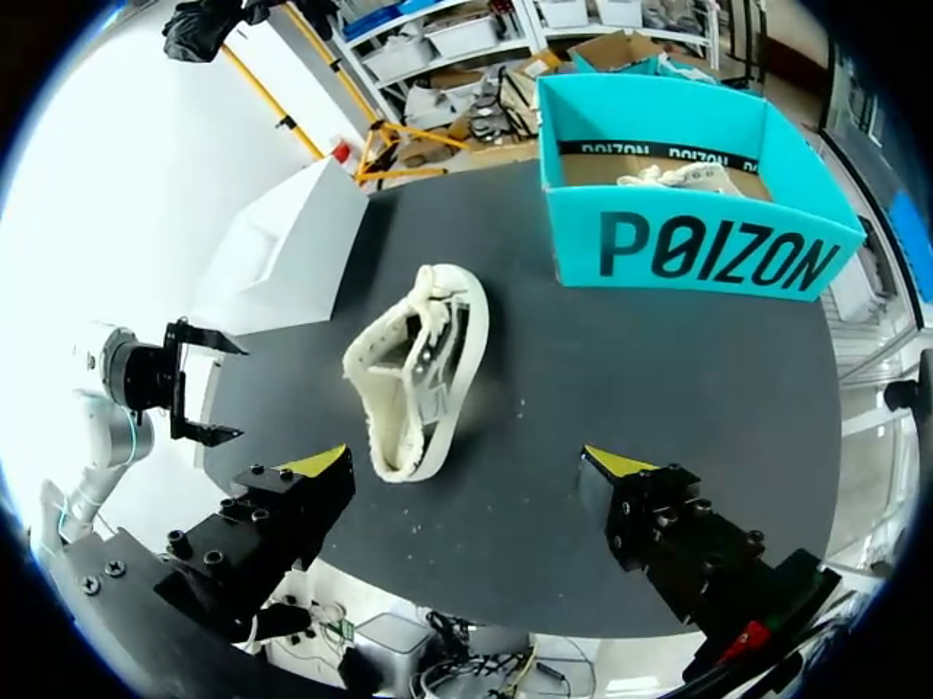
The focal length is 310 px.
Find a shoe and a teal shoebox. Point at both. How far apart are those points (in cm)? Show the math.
Shoe: at (413, 363), depth ≈ 27.5 cm
Teal shoebox: at (646, 130), depth ≈ 33.4 cm
Gap across the image ≈ 48.6 cm
Depth gap = 33.4 - 27.5 = 5.9 cm
Distance = √(gap across the image² + depth gap²) = √(48.6² + 5.9²) = 49.0 cm
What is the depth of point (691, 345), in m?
0.275
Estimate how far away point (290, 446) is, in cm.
42.0
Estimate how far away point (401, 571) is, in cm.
29.2
